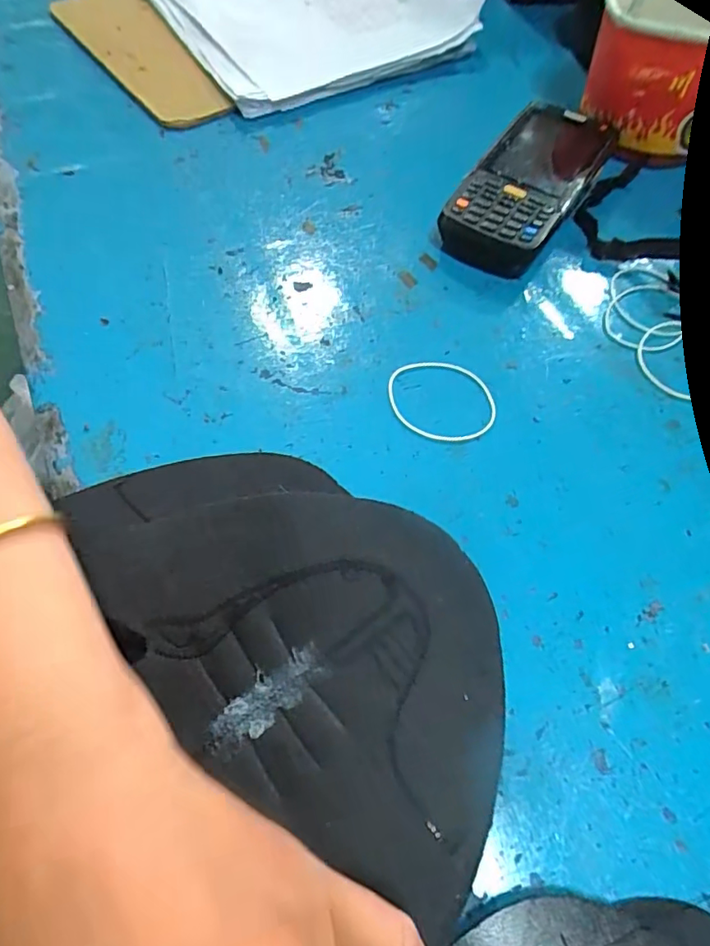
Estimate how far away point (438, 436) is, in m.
0.298
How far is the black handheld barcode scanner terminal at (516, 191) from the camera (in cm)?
36.8
